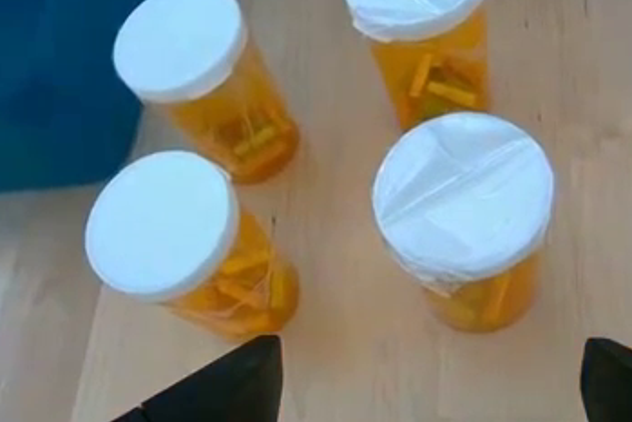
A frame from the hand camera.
Q: The spot occupied by the white cap at 163,214 is where the small pale bottle at 180,250 needs to end up; what move in the camera's left/right, up/down and forward/back directions gets it there?
A: Left 0.7 centimeters, up 1.0 centimeters, forward 0.5 centimeters
Q: I'm curious, is the white cap at 163,214 wider than 3 centimeters?
A: Yes
